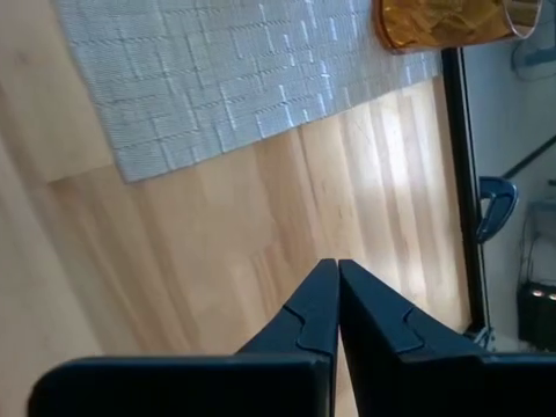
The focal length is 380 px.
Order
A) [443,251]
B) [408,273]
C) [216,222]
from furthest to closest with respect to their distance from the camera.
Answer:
[443,251] > [408,273] > [216,222]

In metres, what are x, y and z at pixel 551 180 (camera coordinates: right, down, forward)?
(2.611, -0.270, 3.392)

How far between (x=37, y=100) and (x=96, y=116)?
2.7cm

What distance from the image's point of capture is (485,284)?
1.629ft

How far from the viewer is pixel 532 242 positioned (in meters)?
3.248

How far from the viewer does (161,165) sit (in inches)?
9.17

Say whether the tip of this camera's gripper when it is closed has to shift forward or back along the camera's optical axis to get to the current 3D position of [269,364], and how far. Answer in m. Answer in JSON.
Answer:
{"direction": "back", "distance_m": 0.072}

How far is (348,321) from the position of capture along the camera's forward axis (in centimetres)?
8.7

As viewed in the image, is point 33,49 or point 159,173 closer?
point 33,49

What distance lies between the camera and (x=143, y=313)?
0.234 m

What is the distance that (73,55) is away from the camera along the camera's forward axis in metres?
0.199

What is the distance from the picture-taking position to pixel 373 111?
352 mm

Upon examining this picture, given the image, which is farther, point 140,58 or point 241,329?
point 241,329

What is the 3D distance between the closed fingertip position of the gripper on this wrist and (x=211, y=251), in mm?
164

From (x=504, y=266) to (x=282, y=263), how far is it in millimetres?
3203

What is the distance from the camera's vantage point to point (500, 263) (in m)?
2.843

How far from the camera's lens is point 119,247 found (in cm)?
22.2

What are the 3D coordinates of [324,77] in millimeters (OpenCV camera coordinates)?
(39, -108, 309)

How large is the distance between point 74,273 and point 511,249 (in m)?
3.426

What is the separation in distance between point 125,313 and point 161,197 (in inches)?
2.81

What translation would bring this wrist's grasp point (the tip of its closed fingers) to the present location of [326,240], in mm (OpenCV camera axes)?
(24, 9, 219)

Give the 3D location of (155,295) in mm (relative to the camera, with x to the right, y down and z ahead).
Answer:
(-75, 54, 238)

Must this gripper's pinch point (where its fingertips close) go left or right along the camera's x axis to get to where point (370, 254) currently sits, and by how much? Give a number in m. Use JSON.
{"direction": "right", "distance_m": 0.073}

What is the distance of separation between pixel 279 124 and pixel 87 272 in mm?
161

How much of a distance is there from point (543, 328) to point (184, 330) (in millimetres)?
3750

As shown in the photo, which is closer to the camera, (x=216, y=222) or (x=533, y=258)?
(x=216, y=222)

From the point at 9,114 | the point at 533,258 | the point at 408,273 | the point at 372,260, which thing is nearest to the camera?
the point at 9,114
